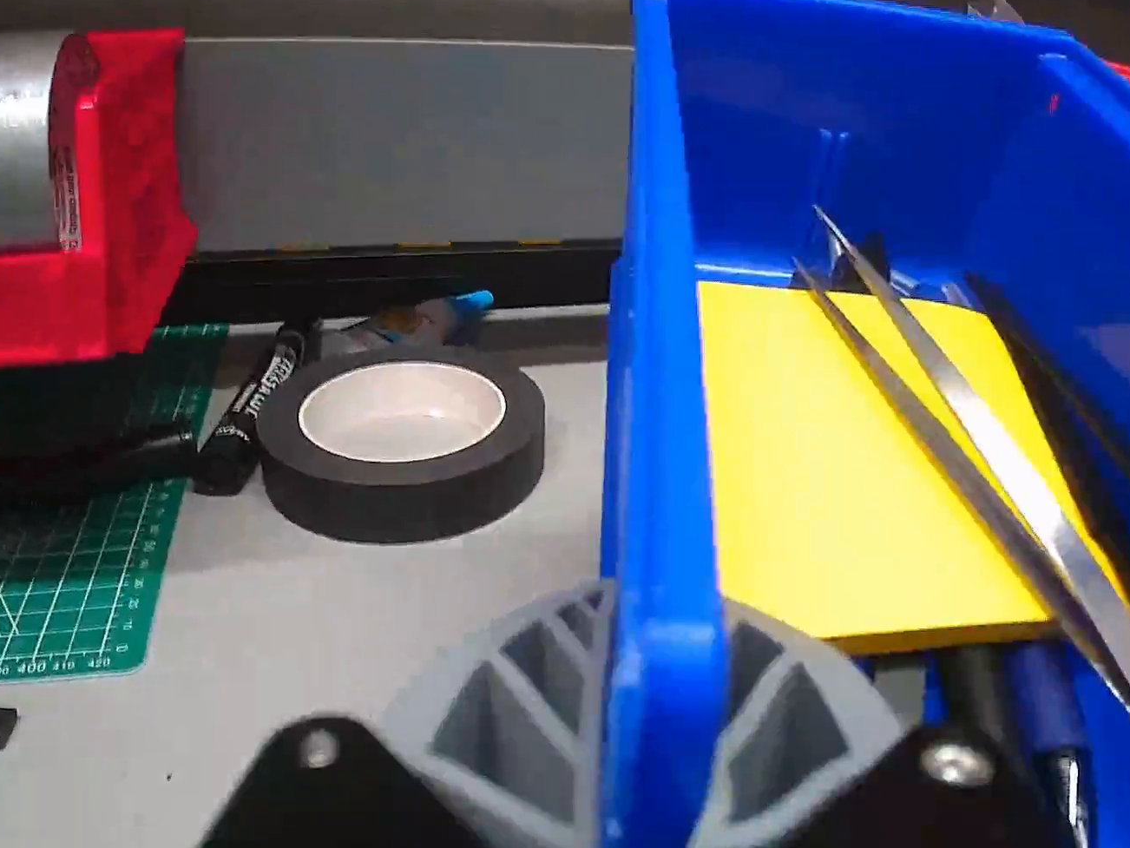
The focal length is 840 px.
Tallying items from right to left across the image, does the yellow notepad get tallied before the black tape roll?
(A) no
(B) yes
(B) yes

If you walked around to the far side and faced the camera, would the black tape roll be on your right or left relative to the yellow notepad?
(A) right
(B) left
(A) right

